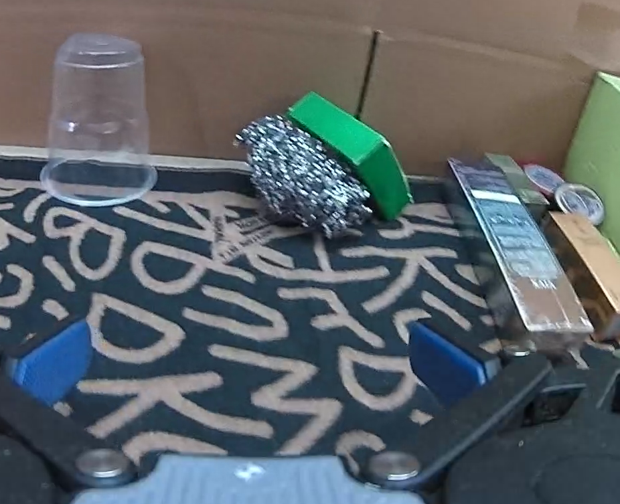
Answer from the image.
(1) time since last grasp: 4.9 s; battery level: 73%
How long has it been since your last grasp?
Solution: 4.9 seconds
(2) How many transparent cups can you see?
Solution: Just one.
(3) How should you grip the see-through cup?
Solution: Close the gripper gently around its sides so the thin plastic isn't crushed.
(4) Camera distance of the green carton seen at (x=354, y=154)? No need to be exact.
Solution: The green carton seen at (x=354, y=154) is at a depth of 231mm.
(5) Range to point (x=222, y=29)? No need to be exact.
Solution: Relative to the camera, point (x=222, y=29) sits at a depth of 241mm.
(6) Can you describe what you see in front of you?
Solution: An upside-down clear plastic cup, a shiny silver scourer against a green block, and some boxes on the right sit on a dark cloth patterned with letters, with cardboard behind them.
